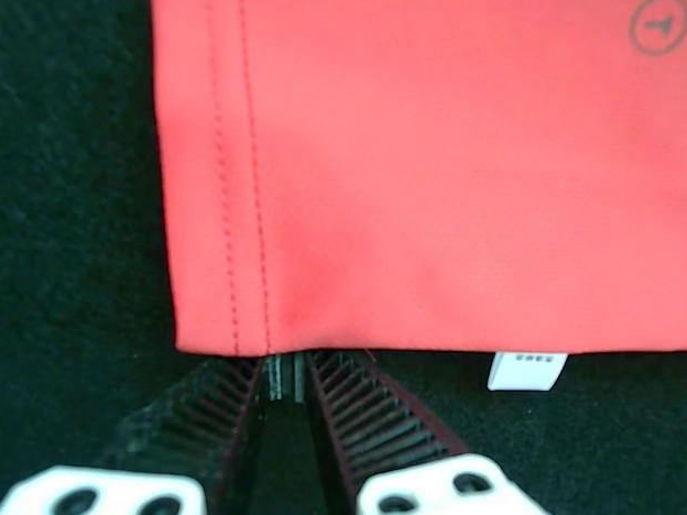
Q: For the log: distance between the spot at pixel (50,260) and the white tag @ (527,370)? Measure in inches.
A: 4 in
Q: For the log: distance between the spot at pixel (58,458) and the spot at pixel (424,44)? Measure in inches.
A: 5 in
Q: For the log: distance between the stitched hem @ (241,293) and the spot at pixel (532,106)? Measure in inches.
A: 3 in
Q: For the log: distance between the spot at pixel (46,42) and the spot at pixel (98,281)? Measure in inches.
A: 2 in
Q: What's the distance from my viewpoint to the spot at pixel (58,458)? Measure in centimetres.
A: 12 cm
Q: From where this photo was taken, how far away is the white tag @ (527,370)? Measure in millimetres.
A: 116 mm
